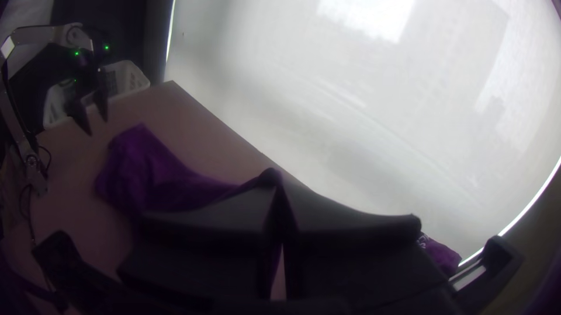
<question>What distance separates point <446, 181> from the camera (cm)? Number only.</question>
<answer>43.8</answer>
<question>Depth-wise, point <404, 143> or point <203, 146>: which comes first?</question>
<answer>point <404, 143></answer>
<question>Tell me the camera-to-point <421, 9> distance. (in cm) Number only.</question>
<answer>33.7</answer>
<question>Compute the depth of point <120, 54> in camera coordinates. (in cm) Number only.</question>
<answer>113.9</answer>
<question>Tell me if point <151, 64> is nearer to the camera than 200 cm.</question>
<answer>Yes</answer>
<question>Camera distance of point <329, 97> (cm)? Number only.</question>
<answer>58.2</answer>
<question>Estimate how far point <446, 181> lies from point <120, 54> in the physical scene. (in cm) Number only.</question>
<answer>209.0</answer>
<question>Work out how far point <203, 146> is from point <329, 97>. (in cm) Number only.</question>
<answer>40.8</answer>
